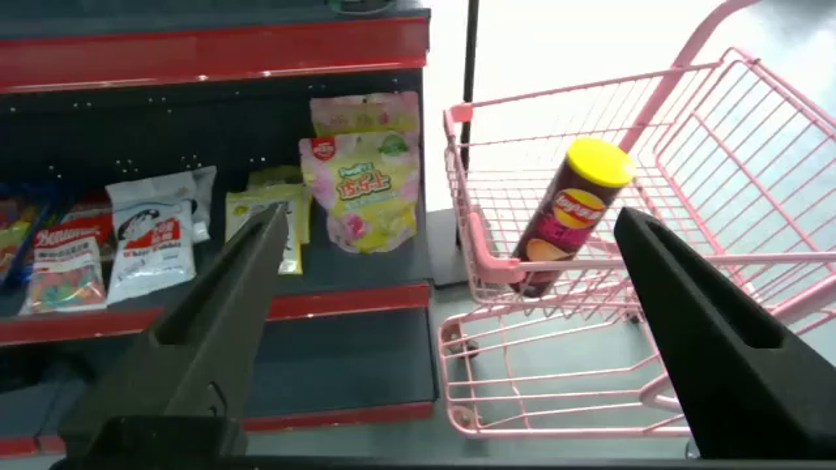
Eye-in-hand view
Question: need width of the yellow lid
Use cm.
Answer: 6.2

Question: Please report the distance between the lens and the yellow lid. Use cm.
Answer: 40.0

